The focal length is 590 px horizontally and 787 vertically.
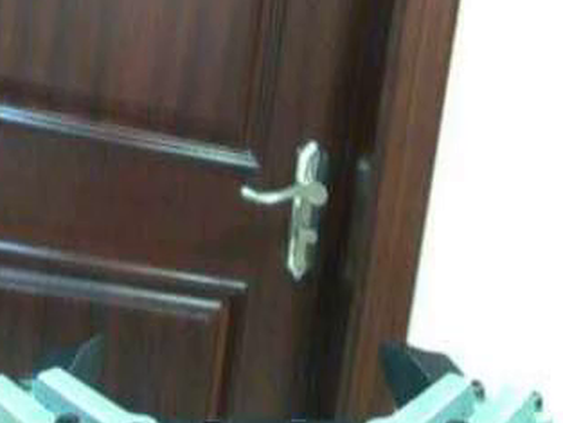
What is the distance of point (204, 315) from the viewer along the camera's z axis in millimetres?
821

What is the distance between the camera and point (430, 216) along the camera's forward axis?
2.551 ft

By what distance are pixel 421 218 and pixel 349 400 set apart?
0.196m

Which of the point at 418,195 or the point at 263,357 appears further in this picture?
the point at 263,357

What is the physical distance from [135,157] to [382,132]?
321 millimetres

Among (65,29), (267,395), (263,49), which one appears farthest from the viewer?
(267,395)

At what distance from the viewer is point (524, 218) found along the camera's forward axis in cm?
80.7

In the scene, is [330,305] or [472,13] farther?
[330,305]

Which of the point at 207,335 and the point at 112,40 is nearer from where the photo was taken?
the point at 112,40

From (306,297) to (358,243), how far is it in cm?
11.8

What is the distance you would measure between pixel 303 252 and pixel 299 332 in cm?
9.1

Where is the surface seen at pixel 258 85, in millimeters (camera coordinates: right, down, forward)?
(-33, -129, 793)

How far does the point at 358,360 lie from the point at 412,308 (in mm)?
92

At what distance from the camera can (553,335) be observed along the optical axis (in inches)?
33.18

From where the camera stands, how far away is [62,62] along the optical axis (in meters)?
0.732

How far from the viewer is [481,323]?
2.676 feet

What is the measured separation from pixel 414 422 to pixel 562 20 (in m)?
0.746

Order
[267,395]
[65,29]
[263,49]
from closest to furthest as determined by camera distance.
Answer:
[65,29] < [263,49] < [267,395]

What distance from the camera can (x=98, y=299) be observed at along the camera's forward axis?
2.576 ft

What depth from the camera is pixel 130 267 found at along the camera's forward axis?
0.788 metres

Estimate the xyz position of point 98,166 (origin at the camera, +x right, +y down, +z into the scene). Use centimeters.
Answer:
(-24.5, -4.5, 75.9)

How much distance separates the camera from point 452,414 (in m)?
0.153

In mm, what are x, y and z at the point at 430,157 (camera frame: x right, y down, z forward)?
(179, -51, 736)
